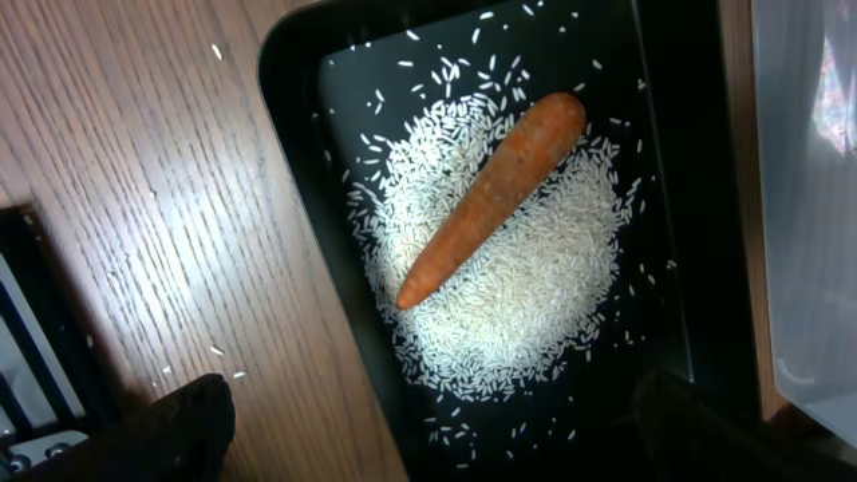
If I poke the black tray at pixel (650,38) on its right side, will it slide toward the centre of the photo? Yes.
Pushing it away from the image centre, which direction does the black tray at pixel (650,38) go: right or left? Right.
